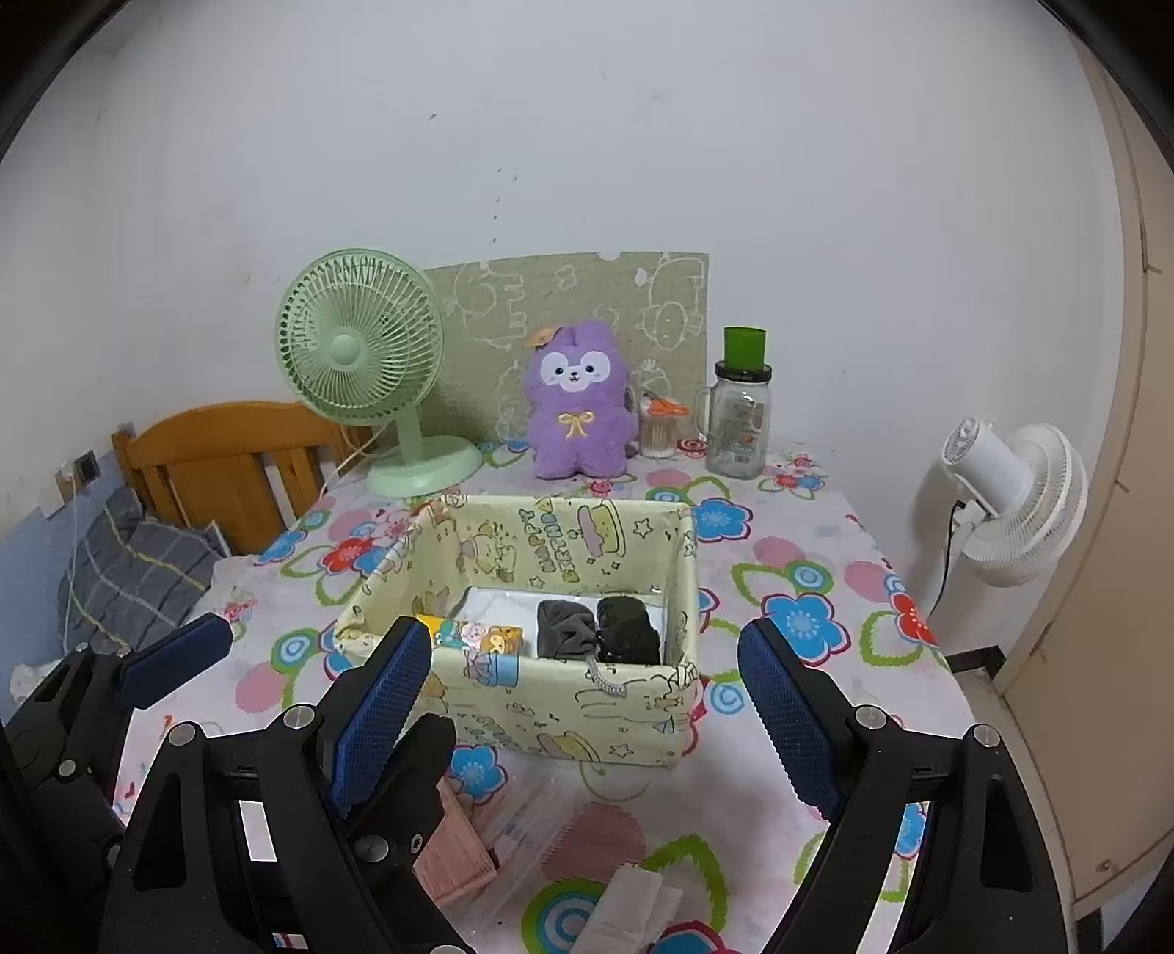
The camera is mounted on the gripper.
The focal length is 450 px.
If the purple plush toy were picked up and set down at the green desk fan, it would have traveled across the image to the left.
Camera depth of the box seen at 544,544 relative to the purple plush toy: closer.
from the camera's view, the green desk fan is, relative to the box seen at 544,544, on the left.
